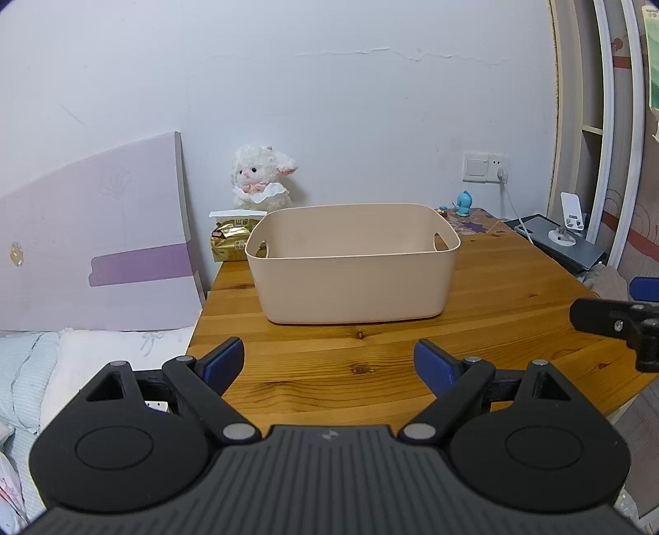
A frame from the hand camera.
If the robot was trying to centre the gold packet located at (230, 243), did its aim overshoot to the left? No
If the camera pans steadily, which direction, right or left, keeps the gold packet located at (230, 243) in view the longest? Left
